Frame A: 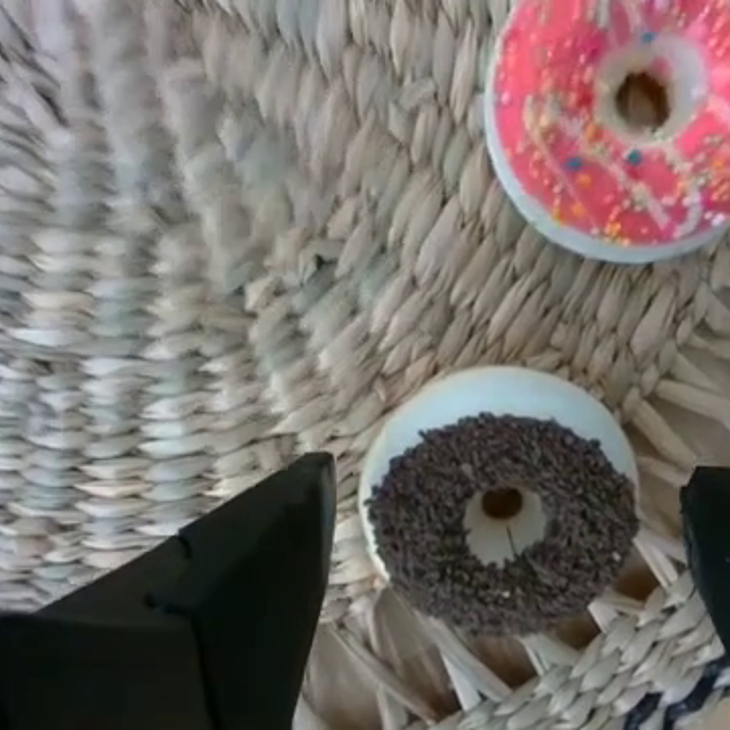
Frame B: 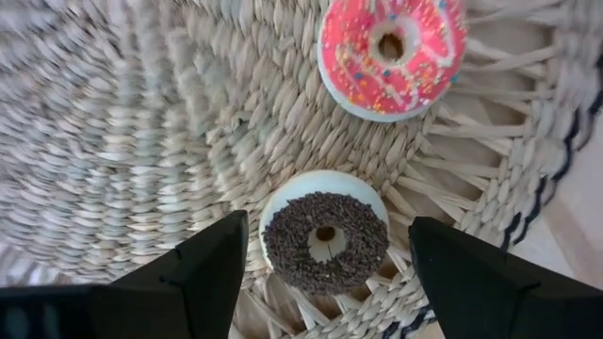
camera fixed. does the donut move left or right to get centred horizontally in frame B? left
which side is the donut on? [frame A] right
